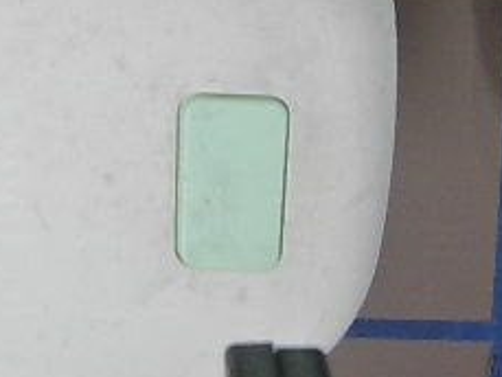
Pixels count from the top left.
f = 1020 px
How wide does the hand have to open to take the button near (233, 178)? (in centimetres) 2.6 centimetres
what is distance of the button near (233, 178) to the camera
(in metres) 0.241 metres
